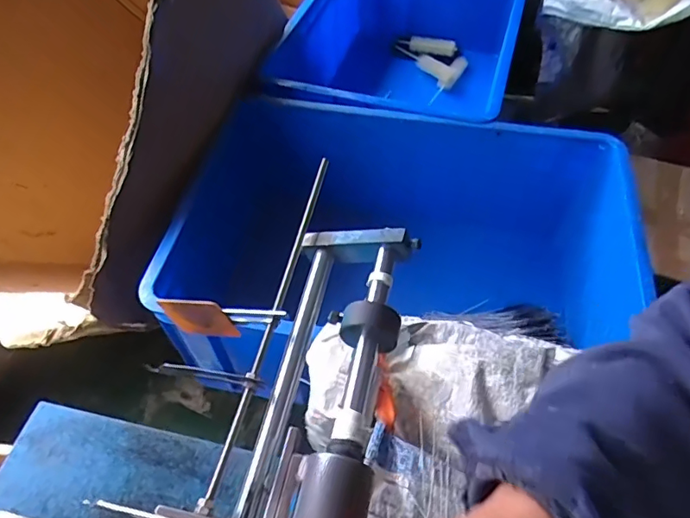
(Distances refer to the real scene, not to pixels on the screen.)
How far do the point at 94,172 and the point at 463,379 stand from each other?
0.952 m

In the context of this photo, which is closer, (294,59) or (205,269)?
(205,269)

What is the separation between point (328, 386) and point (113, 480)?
0.210 meters

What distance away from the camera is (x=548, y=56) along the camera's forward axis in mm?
1300

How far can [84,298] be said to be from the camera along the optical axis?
653mm

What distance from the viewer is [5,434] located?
3.339 feet

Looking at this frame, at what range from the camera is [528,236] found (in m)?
0.965

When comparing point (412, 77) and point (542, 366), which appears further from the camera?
point (412, 77)

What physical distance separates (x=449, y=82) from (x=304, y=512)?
43.76 inches

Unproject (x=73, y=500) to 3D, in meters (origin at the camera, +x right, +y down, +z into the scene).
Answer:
(-0.210, 0.187, 0.403)

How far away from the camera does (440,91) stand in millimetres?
1221

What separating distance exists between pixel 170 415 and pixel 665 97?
1413 mm

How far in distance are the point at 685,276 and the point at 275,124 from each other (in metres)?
0.797

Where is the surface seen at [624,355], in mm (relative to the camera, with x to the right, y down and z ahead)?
(150, 52, 282)

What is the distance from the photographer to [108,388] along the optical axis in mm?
1139

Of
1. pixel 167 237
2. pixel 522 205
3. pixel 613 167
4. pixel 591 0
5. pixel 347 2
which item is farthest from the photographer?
pixel 347 2

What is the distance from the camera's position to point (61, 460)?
0.422 m

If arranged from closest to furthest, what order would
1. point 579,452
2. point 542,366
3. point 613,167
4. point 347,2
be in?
point 579,452 → point 542,366 → point 613,167 → point 347,2

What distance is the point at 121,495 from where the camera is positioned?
15.82 inches

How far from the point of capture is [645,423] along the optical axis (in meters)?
0.245

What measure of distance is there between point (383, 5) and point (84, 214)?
848 millimetres

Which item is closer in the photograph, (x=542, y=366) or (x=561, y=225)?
(x=542, y=366)

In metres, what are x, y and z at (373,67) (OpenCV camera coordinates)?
(0.073, -0.491, 1.335)
